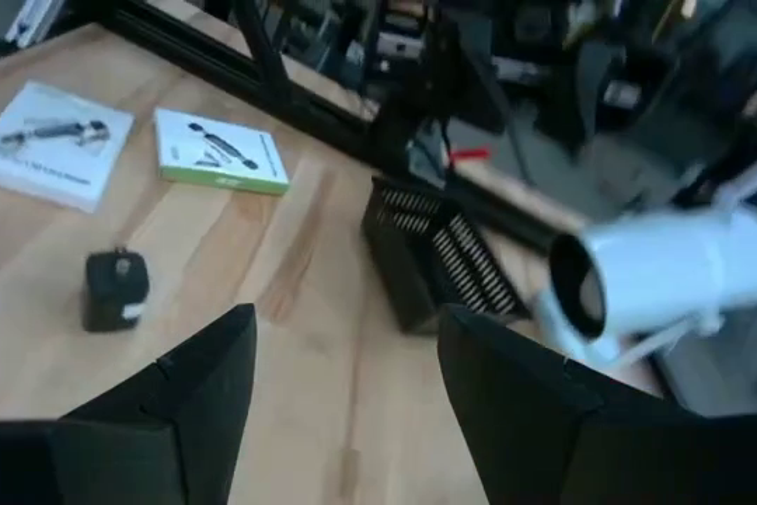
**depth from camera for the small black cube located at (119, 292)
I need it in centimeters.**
25.0 cm

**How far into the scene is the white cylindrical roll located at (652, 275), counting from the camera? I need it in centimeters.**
37.8 cm

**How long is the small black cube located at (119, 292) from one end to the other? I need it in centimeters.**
4.8 cm

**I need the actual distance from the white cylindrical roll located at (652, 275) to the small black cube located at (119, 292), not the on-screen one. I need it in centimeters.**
41.0 cm

